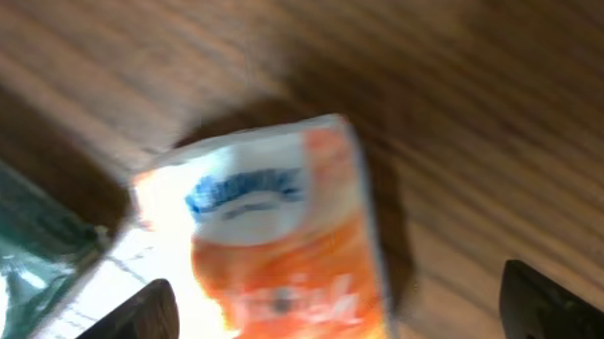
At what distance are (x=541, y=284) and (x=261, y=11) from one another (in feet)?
0.317

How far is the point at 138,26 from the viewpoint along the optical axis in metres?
0.123

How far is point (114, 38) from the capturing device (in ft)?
0.405

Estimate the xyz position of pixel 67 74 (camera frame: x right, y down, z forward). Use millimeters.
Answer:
(-66, -27, 126)

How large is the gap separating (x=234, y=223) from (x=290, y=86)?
44mm

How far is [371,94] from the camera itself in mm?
126

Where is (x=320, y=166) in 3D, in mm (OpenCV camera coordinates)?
(4, -1, 103)

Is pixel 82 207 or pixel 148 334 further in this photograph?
pixel 82 207

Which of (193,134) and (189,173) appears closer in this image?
(189,173)

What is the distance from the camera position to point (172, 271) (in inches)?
4.44

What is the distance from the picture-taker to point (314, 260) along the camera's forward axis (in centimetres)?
10.6

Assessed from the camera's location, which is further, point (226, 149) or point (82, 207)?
point (82, 207)

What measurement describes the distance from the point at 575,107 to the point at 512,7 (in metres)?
0.036

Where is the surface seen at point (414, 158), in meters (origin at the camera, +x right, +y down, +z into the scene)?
(0.034, -0.003, 0.129)

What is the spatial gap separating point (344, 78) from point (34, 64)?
0.088 m

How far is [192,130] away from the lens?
0.422 feet

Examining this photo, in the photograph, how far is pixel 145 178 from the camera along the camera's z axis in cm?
10.8

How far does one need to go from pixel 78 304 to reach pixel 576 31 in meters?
0.172

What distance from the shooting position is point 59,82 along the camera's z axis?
0.413 feet

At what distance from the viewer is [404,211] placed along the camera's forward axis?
0.435 feet

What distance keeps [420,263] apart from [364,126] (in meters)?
0.047
